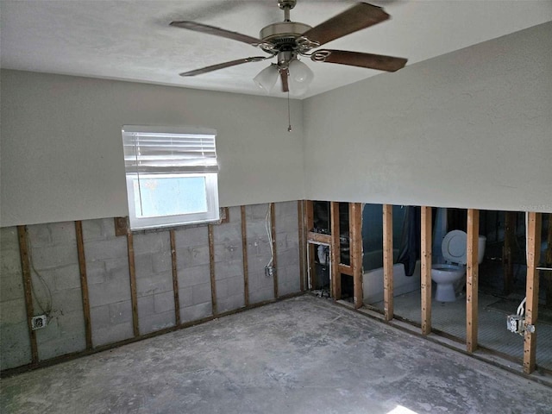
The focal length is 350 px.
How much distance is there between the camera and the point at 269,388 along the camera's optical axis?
101 inches

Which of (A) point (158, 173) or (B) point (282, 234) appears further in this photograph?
(B) point (282, 234)

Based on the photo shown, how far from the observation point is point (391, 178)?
340 cm

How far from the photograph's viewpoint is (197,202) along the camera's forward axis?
3793mm

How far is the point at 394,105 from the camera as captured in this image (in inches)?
129

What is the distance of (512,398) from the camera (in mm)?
2336

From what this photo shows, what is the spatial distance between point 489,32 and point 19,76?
3.53 metres

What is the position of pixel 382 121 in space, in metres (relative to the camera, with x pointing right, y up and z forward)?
(1.05, 0.85, 3.42)

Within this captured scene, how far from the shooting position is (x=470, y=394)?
238cm

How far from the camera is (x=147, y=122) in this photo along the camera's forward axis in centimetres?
337

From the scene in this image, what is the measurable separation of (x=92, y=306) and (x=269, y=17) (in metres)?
2.85

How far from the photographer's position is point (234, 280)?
401cm

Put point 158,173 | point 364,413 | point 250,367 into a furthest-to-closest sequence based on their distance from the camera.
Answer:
1. point 158,173
2. point 250,367
3. point 364,413

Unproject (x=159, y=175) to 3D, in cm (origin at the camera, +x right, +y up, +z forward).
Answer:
(-117, 32, 348)

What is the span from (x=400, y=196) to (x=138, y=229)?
256cm

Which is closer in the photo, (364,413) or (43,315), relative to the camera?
(364,413)

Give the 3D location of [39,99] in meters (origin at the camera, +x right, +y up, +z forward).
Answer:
(-1.95, 0.88, 2.86)

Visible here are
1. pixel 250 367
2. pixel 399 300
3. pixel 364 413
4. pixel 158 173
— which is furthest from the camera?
pixel 399 300

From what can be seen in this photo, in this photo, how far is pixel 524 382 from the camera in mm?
2506

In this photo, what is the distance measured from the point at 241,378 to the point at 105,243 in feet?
5.65

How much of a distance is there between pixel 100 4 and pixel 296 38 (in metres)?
1.03

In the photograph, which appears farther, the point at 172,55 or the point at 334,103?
the point at 334,103

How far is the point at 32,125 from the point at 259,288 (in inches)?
110
